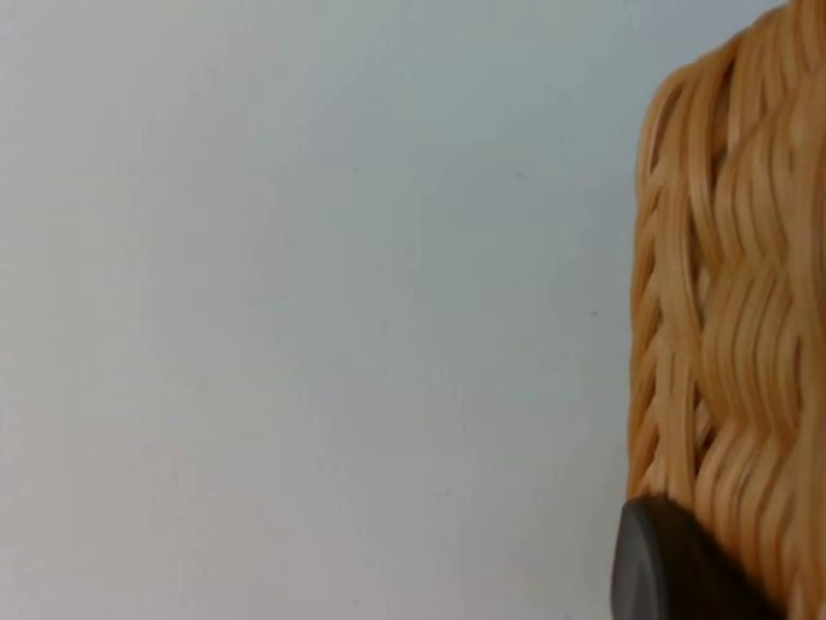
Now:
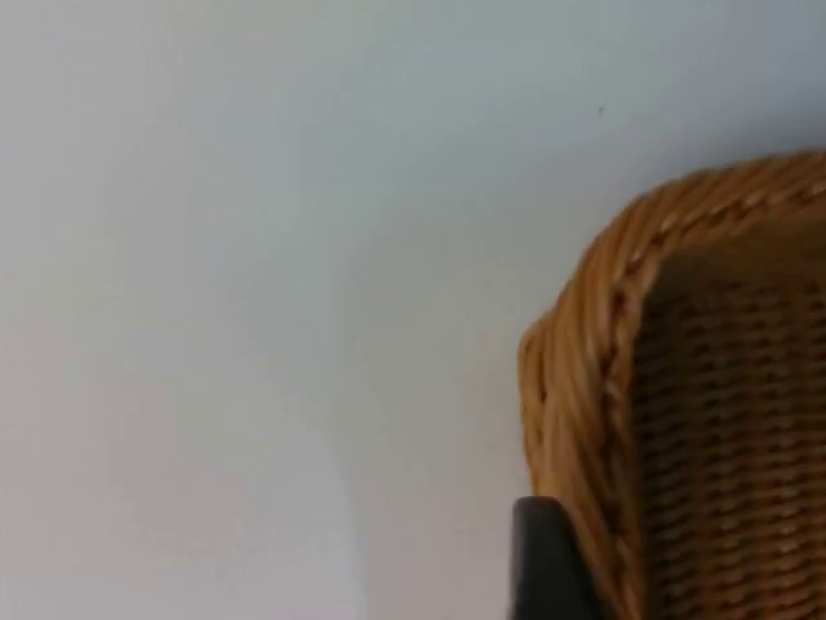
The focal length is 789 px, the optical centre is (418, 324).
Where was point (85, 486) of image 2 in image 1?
[37, 435]
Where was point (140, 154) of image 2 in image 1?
[131, 160]
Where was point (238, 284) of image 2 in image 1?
[199, 277]
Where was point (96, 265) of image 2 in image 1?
[79, 244]
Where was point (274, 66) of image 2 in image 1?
[251, 108]
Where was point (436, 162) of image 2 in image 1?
[379, 200]
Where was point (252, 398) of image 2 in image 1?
[198, 377]
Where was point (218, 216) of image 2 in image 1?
[190, 218]
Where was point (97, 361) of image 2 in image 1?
[66, 325]
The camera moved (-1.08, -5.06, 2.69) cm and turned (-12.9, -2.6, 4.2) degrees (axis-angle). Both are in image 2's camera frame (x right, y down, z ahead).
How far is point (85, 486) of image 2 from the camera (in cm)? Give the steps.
In image 1: (37, 435)
Lens distortion: small
With the camera's turn undone = (37, 435) rotated by (12.9, 2.6, -4.2) degrees = (86, 282)
Disparity in y = 282 - 486 = -204 px
Pixels from centre = 282 - 324 = -42 px
Depth = (focal length * move down - pixels from centre * move ahead) / disparity = (789 * (-5.06) - (-42) * 2.69) / (-204) = (-3992.34 - (-112.98)) / (-204) = -3879.36 / (-204) = 19.0 cm
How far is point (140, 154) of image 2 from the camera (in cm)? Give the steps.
In image 1: (131, 160)
Lens distortion: small
With the camera's turn undone = (131, 160) rotated by (12.9, 2.6, -4.2) degrees = (133, -11)
Disparity in y = -11 - 154 = -165 px
Pixels from centre = -11 - 324 = -335 px
Depth = (focal length * move down - pixels from centre * move ahead) / disparity = (789 * (-5.06) - (-335) * 2.69) / (-165) = (-3992.34 - (-901.15)) / (-165) = -3091.19 / (-165) = 18.7 cm
